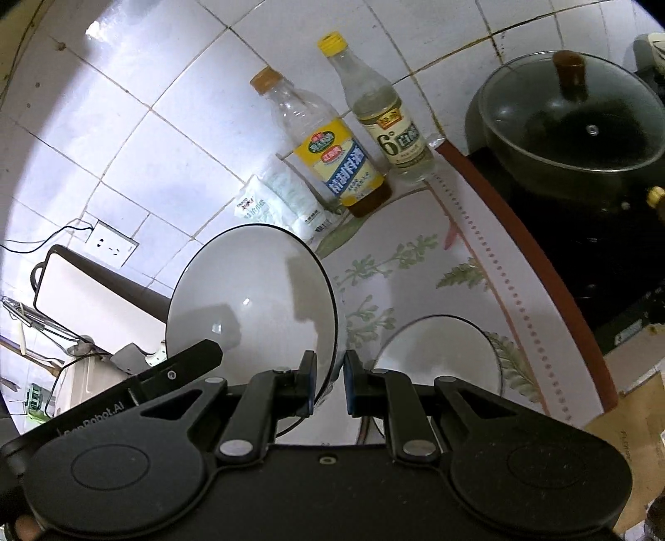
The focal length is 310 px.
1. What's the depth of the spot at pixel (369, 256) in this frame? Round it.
approx. 0.43 meters
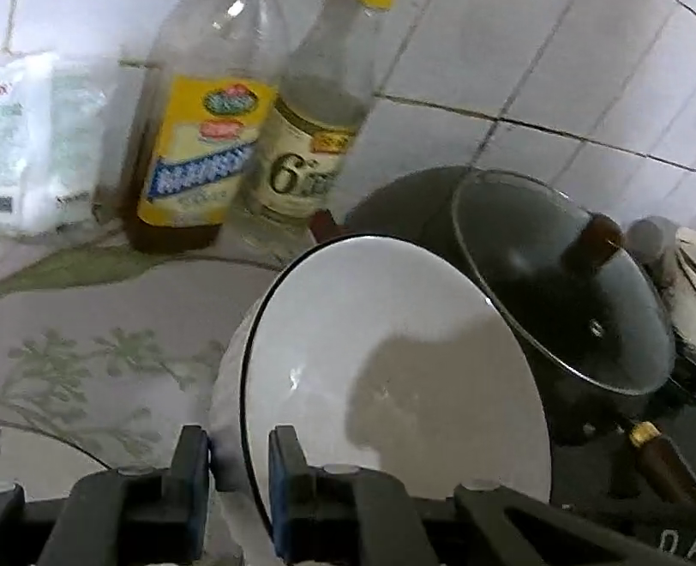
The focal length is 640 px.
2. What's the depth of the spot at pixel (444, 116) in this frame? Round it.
approx. 0.58 meters
